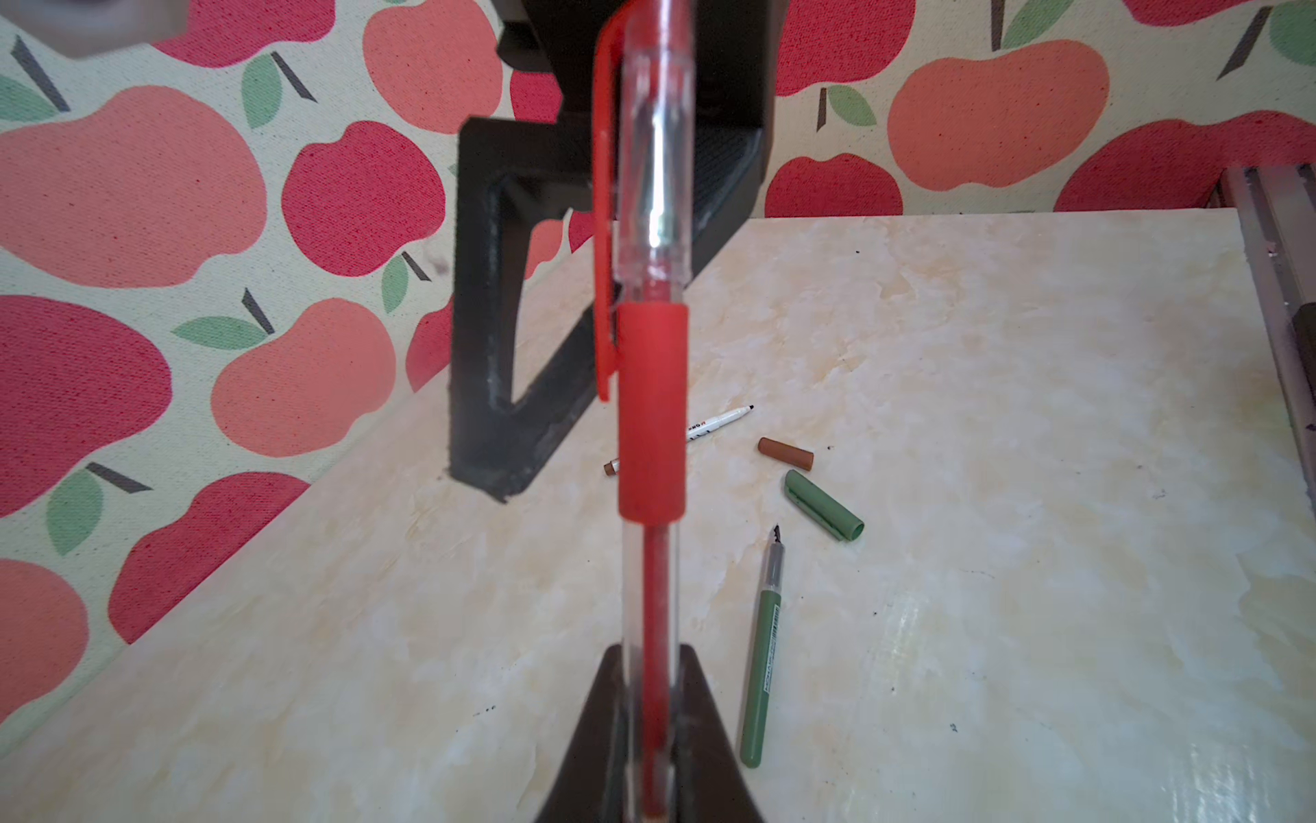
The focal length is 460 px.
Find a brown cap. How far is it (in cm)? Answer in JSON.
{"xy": [783, 452], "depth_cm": 33.7}
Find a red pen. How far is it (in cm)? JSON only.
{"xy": [646, 38], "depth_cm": 5.8}
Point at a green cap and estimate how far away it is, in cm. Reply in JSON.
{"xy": [806, 495], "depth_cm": 30.5}
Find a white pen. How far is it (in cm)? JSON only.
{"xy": [724, 418], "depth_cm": 37.9}
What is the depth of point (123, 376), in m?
0.412
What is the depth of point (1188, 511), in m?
0.244
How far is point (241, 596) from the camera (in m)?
0.412
